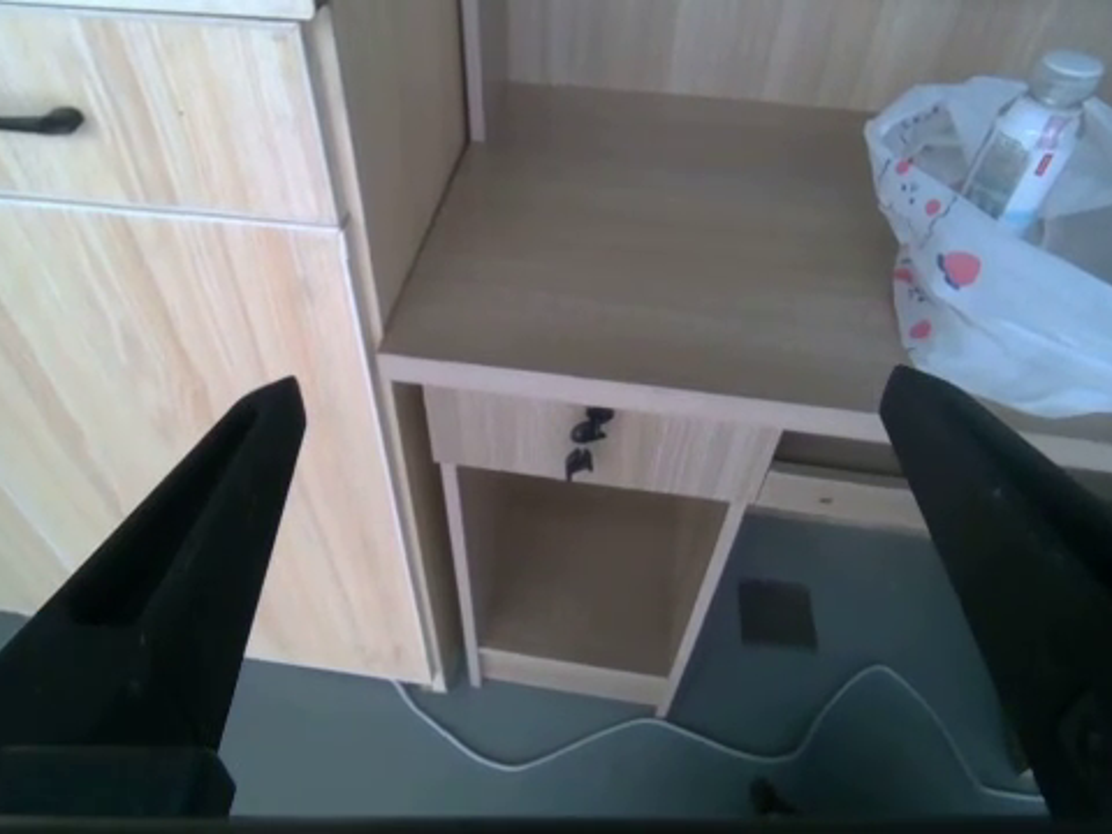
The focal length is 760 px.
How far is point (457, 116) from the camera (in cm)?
68.3
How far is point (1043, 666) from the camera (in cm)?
8.9
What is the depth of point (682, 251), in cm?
62.3
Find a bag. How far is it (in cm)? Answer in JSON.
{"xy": [1071, 325], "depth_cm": 47.4}
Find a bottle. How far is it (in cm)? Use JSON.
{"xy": [1032, 140], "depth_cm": 48.7}
